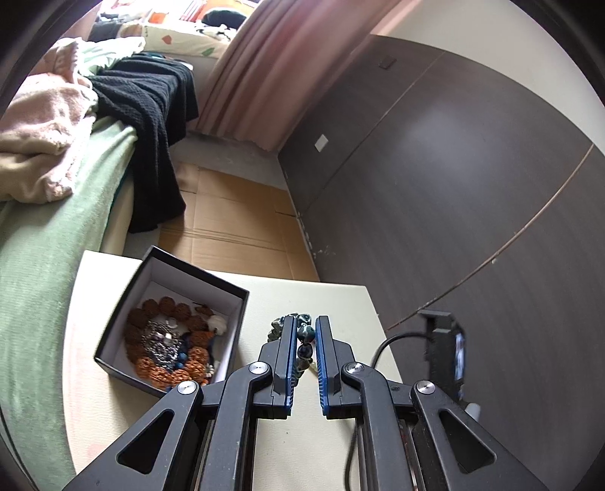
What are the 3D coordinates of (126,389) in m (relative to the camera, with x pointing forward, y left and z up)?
(0.136, 0.155, -0.111)

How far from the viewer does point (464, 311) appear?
532 millimetres

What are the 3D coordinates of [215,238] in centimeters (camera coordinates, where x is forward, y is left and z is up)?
(87.0, 35.0, 9.7)

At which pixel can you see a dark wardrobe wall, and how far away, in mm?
[454,189], 591 mm

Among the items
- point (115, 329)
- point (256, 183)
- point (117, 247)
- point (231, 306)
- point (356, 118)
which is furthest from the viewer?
point (256, 183)

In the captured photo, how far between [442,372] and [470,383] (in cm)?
53.3

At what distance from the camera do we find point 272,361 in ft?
0.278

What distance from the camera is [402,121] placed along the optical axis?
0.760 meters

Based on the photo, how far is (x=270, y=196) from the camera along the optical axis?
1240 millimetres

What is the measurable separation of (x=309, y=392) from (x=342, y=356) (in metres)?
0.190

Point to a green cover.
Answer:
(49, 242)

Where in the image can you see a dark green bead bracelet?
[304, 334]

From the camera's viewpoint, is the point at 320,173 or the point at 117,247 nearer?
the point at 117,247

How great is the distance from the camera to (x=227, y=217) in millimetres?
973

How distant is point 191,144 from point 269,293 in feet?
4.219

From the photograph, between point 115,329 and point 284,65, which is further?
point 284,65

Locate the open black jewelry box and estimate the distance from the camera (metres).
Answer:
(177,296), 0.218 metres

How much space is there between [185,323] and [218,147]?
1.395 m

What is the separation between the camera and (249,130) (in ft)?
4.350

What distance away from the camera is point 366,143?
0.913 metres

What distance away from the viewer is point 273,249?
101.5 cm
